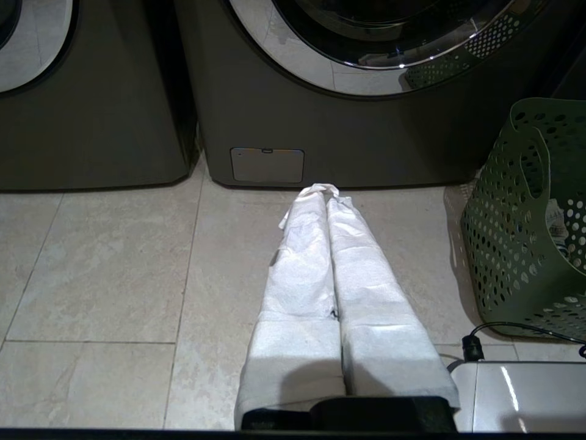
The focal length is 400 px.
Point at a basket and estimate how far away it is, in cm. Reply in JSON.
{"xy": [569, 220], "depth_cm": 84.6}
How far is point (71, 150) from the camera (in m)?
0.826
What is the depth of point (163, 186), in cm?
96.3
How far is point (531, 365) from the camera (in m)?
0.503
